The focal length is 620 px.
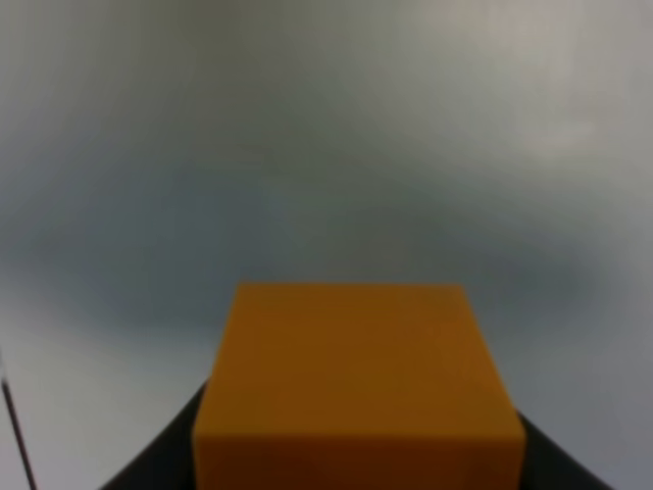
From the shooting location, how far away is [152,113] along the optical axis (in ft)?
0.460

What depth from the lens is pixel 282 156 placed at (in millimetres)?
142

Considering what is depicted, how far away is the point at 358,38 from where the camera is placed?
13.1cm

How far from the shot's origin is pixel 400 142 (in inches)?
5.49

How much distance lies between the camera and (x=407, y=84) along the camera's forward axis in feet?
0.441

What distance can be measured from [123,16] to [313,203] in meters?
0.057

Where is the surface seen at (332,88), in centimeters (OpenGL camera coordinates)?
(0.1, 3.3, -13.6)

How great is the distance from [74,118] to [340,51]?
0.204 feet

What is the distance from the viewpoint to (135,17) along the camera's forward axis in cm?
13.3

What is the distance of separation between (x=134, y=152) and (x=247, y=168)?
0.026m

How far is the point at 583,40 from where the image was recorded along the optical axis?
0.129 metres

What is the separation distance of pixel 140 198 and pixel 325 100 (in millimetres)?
50

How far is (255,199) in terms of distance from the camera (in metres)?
0.147

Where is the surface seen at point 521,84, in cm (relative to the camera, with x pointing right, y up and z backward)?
(4.2, 3.3, -13.3)

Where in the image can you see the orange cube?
[357,388]
